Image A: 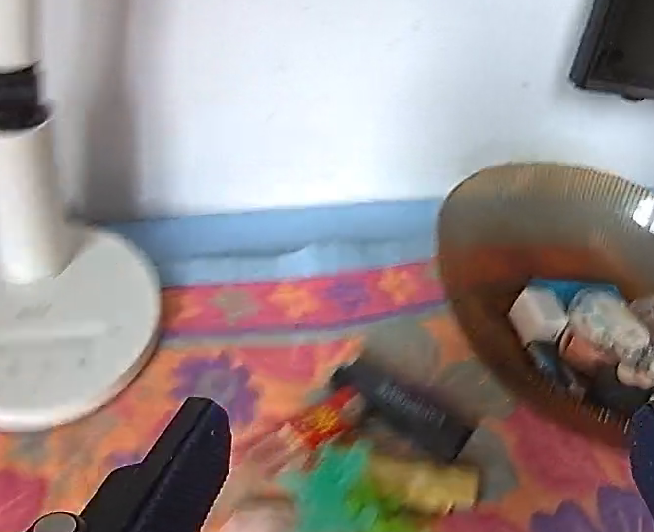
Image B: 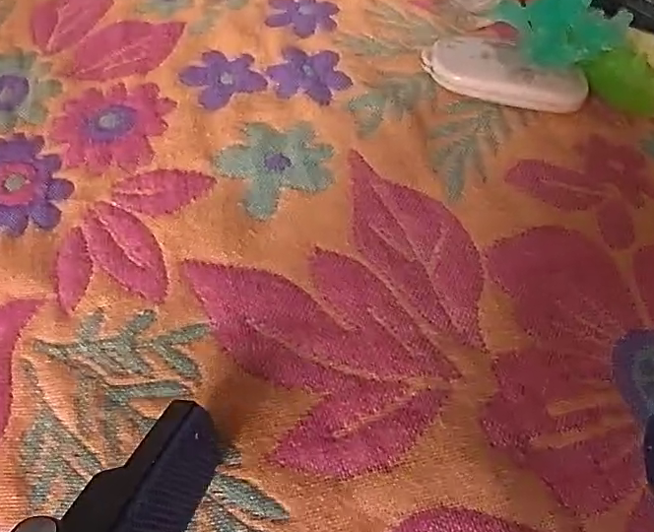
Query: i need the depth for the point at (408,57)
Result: 0.204 meters
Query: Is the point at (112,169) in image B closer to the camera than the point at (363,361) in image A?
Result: Yes
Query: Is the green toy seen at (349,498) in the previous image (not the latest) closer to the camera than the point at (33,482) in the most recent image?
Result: No
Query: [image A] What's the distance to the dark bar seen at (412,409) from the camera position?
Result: 0.318 meters
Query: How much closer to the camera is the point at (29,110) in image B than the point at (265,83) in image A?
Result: 0.235 meters
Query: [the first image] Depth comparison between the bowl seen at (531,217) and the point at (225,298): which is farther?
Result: The bowl seen at (531,217)
